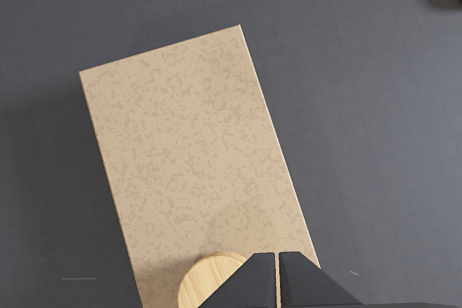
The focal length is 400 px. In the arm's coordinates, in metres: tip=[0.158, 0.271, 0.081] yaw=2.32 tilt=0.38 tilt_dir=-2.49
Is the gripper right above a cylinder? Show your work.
Cylinder: pixel (206, 277)
Going straight down, the gripper lands at: (272, 245)
Gap right in the image ≈ -0.026 m
Gap up in the image ≈ -0.009 m
Image right, in the arm's axes = (cos(yaw), sin(yaw)) = (cos(2.32), sin(2.32)) = (-0.681, 0.732)
Image up, in the arm's axes = (-sin(yaw), cos(yaw)) = (-0.732, -0.681)
Move = gap right × image right + gap up × image up = -0.026 × (-0.681, 0.732) + (-0.009) × (-0.732, -0.681) = (0.024, -0.013) m
Target = tip + move = (0.158, 0.271) + (0.024, -0.013) = (0.182, 0.258) m
Length of the move = √(0.024² + (-0.013)²) = 0.027 m
Lined up (within 0.02 m)? 0.027 ≥ 0.02, so no
